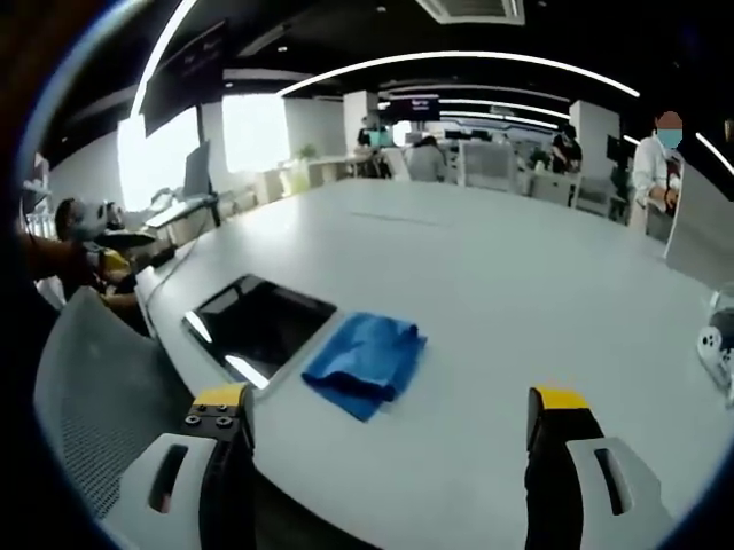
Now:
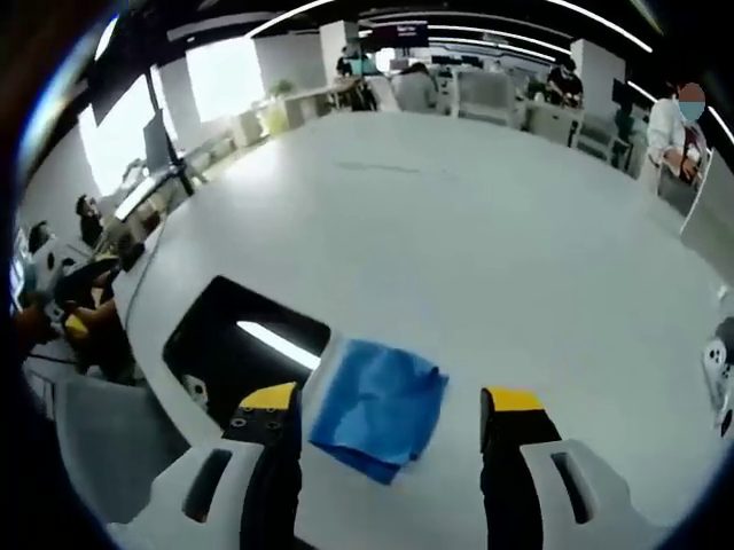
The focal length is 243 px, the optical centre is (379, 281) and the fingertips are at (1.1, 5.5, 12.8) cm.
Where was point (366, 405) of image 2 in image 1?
[357, 349]
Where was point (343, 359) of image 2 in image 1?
[343, 323]
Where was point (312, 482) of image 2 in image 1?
[295, 417]
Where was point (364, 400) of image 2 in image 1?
[356, 347]
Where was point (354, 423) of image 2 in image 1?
[345, 359]
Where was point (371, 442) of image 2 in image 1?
[356, 368]
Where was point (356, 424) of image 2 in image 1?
[346, 359]
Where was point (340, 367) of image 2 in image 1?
[339, 328]
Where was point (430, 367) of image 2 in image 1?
[410, 325]
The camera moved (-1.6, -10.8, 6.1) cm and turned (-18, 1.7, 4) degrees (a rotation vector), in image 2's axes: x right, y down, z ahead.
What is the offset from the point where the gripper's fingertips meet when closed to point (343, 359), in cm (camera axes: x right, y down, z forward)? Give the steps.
Match in image 1: (343, 323)
Lens distortion: small
Without the rotation = (343, 323) rotated by (18, -1.7, -4) degrees = (336, 249)
Disparity in y = 249 - 359 = -110 px
Pixels from centre = 249 - 281 = -32 px
Depth = (focal length · move down - pixels from centre · move ahead) / disparity = (243 · (-10.8) - (-32) · 6.1) / (-110) = (-2624.4 - (-195.2)) / (-110) = -2429.2 / (-110) = 22.1 cm
Right of the camera ≈ -3.4 cm
Down from the camera ≈ 7.4 cm
Offset = (right, down, depth) - fingertips = (-3.4, 7.4, 22.1) - (1.1, 5.5, 12.8) = (-4.5, 1.9, 9.3) cm
Is that point where the fingertips would close? no
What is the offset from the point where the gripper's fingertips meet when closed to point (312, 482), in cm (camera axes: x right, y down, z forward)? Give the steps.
Match in image 1: (295, 417)
Lens distortion: too large to triangulate
Depth by eye ≈ 14.8 cm
Right of the camera ≈ -5.8 cm
Down from the camera ≈ 17.4 cm
Offset = (right, down, depth) - fingertips = (-5.8, 17.4, 14.8) - (1.1, 5.5, 12.8) = (-6.9, 11.9, 2.0) cm
Is that point where the fingertips would close? no
